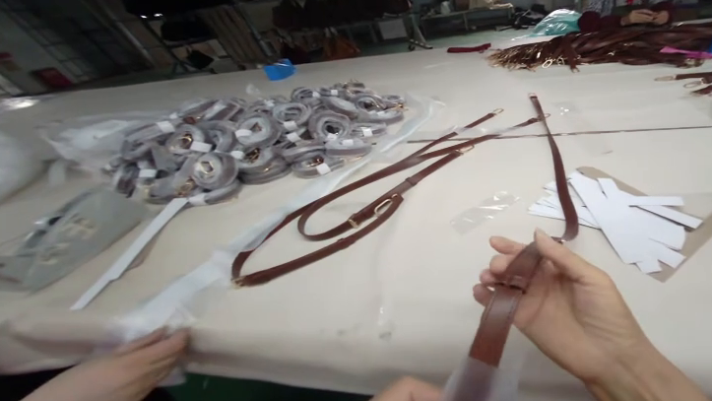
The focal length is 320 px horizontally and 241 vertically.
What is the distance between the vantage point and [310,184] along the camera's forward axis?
733 millimetres

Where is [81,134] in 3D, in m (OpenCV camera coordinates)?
(-0.670, -0.239, 1.015)

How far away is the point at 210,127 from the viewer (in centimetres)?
81.2

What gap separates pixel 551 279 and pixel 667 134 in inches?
22.10

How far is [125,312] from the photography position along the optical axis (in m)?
0.594

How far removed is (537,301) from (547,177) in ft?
1.159

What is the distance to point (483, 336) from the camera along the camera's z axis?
0.680 feet

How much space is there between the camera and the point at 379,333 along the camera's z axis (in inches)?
16.16

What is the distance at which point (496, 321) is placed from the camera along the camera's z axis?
20.9 centimetres

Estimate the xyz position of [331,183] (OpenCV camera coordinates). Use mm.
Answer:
(-46, -52, 709)

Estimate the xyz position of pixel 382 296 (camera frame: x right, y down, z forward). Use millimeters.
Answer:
(39, 159, 443)

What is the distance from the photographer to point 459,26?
187.02 inches

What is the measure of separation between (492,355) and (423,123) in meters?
0.745

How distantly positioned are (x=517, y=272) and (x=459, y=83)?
1.055m

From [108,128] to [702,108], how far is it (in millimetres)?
1463

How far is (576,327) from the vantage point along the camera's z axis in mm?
219

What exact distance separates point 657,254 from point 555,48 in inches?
44.03

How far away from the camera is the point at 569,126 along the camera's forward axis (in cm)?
60.5
